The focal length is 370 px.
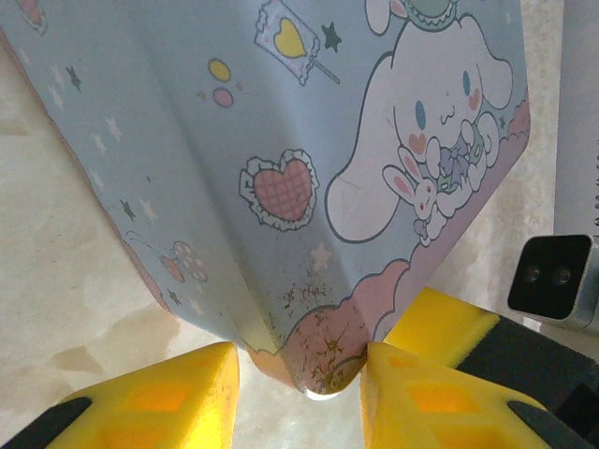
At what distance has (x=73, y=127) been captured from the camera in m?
0.095

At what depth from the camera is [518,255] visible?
412 mm

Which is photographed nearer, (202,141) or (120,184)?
(202,141)

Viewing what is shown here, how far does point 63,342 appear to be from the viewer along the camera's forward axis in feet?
0.364

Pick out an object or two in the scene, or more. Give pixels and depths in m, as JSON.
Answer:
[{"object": "frilled pink heart", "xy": [278, 187], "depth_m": 0.072}, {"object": "beige mottled table", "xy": [56, 281], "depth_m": 0.109}, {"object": "grey housing", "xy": [552, 281], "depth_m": 0.172}, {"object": "pale blue tin", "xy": [235, 140], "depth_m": 0.067}]

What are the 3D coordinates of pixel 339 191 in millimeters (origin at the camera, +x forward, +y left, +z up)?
(82, -10, 8)

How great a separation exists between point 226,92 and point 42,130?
0.072m

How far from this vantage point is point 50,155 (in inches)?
4.20

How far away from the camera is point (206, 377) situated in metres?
0.072

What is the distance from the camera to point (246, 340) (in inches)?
3.49

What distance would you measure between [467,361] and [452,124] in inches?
2.96

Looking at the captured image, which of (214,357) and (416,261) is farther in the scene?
(416,261)

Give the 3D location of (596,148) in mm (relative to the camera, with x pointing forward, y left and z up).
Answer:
(543, -453, 118)

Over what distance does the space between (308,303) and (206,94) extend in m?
0.046

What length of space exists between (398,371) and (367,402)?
16mm

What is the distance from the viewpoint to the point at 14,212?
0.333 ft

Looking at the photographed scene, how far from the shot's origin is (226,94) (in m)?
0.065
